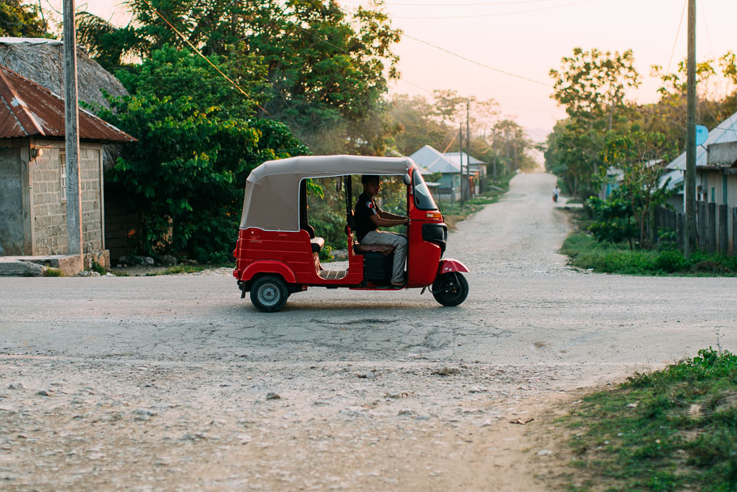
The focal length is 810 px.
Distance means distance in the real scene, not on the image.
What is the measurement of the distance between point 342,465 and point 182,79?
2188 centimetres

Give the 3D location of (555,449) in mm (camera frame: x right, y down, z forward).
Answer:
(1229, 1331, 5376)

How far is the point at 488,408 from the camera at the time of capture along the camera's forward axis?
21.1 feet

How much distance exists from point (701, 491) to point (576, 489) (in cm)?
67

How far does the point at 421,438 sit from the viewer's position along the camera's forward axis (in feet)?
18.5

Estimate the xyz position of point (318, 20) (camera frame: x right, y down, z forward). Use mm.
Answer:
(-2098, -9483, 34094)

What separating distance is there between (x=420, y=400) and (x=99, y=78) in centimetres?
2133

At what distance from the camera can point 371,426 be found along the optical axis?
592 centimetres

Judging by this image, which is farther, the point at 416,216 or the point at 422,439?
the point at 416,216

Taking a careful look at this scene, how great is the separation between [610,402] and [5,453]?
4.32 m

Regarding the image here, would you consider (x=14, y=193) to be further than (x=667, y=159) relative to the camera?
No

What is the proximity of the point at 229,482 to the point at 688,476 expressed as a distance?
267 cm

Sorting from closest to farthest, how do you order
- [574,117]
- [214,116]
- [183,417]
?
[183,417] < [214,116] < [574,117]

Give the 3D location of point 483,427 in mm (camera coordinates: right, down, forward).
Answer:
(834, 1311, 5925)

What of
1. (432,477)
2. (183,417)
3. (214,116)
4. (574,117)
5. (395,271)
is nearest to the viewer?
(432,477)

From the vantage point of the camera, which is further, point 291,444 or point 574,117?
point 574,117

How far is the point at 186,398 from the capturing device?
6.72 m

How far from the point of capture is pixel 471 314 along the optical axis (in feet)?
33.5

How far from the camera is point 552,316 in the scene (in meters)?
10.2

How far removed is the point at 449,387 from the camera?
705cm

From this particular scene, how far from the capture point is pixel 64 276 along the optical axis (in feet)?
52.4

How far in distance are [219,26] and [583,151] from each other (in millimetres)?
26725

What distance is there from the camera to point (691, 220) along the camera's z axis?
20620 mm
